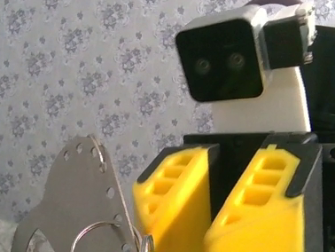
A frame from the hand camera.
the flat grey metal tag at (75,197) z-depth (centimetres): 12.4
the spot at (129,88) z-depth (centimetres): 66.3
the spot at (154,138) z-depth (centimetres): 67.5
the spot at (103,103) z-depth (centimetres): 66.9
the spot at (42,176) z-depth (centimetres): 69.5
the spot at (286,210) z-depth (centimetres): 11.9
